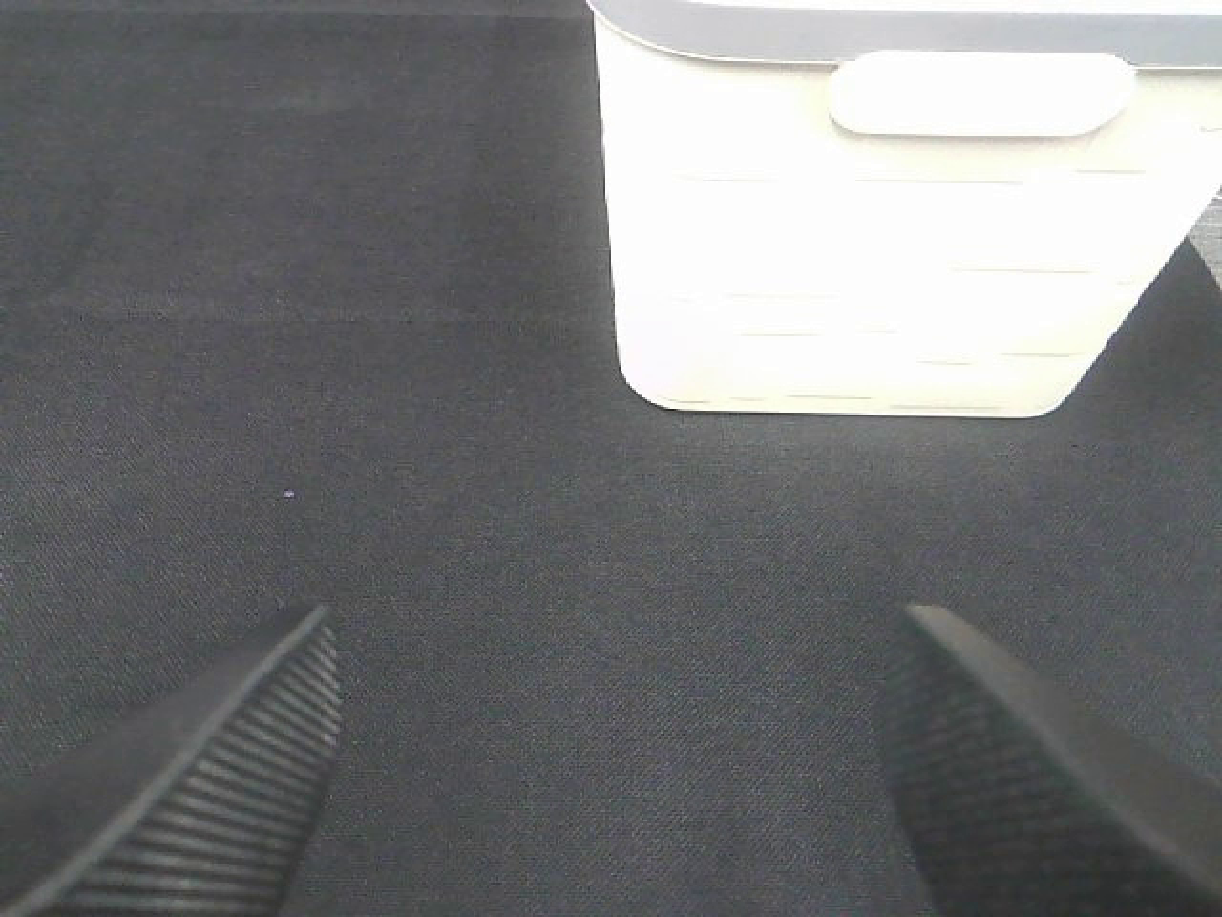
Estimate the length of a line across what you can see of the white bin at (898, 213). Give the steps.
Physical size ≈ 21.0 cm
Edge pixels: (608, 209), (1203, 209)
Size in pixels = 1203 - 608 = 595 px
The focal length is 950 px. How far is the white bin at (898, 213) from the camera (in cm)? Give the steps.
Distance from the camera = focal length * physical size / size in pixels = 950 * 21.0 / 595 = 33.5 cm
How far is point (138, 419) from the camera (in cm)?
44.9
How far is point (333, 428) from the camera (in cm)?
44.7
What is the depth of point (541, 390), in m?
0.462
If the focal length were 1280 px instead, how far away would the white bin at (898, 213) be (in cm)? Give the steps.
Distance from the camera = focal length * physical size / size in pixels = 1280 * 21.0 / 595 = 45.2 cm
